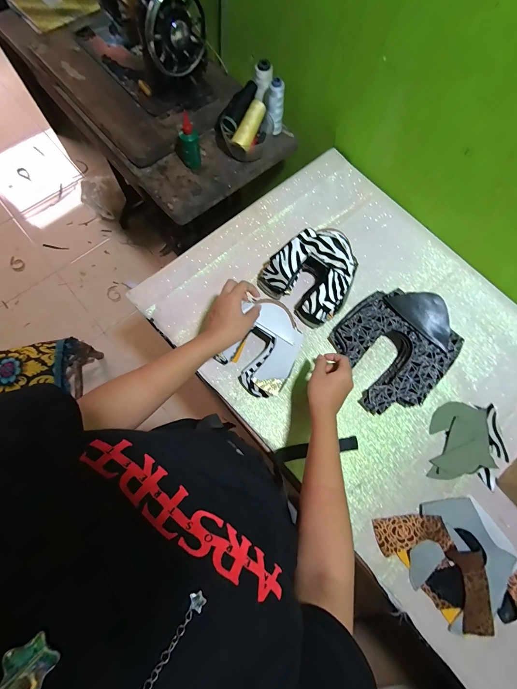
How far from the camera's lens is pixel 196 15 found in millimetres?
598

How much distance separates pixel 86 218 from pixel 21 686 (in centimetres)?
179.2

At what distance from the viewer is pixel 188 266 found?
639mm

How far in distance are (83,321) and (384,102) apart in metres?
1.373

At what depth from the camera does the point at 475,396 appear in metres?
0.585

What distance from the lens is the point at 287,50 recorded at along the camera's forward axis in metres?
0.695

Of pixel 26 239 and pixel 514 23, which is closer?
pixel 514 23

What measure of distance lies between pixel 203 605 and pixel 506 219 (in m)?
0.718

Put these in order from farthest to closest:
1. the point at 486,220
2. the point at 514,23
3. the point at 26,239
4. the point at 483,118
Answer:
1. the point at 26,239
2. the point at 486,220
3. the point at 483,118
4. the point at 514,23

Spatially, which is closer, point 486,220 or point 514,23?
point 514,23

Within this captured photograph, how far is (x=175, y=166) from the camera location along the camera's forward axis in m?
0.712

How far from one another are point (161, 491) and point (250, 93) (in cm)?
84.6

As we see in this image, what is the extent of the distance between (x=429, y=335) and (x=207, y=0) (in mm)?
961

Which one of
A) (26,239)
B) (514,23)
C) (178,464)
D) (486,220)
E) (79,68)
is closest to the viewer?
(178,464)

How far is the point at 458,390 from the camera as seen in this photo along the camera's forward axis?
59.0 cm

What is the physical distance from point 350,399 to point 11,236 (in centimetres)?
179.3

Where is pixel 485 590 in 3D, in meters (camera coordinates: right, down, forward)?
(0.366, 0.397, 0.487)

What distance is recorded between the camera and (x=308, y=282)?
0.650 m

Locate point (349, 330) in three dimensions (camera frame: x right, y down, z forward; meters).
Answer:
(0.174, -0.026, 0.578)

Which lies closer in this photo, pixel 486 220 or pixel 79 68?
pixel 486 220

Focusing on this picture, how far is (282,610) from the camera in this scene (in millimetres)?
195

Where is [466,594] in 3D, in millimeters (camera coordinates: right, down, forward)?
(336, 404, 489)

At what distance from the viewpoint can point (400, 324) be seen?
21.78 inches
